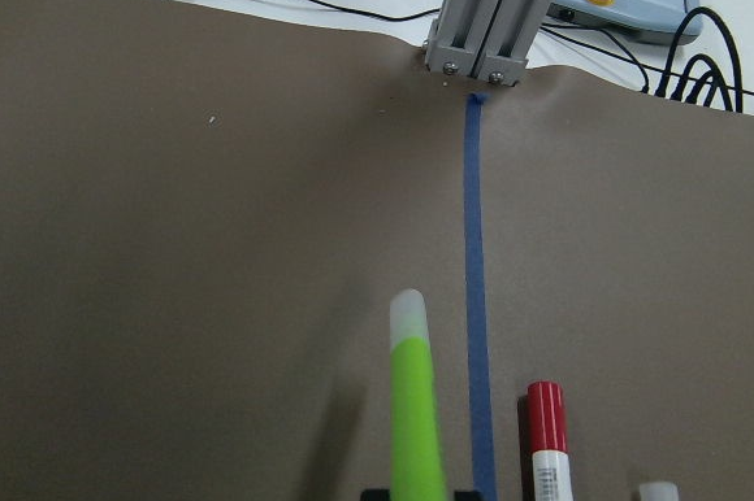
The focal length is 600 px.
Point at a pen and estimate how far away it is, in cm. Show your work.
Position in the image: (546, 412)
Endpoints: (531, 449), (565, 446)
Size in pixels = sqrt((565 - 531)**2 + (449 - 446)**2) = 34 px
Real size ~ 1.5 cm
Distance = focal length * real size / size in pixels = 600 * 1.5 / 34 = 26.5 cm
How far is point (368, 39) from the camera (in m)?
0.430
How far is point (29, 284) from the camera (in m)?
0.276
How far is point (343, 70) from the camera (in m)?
0.408
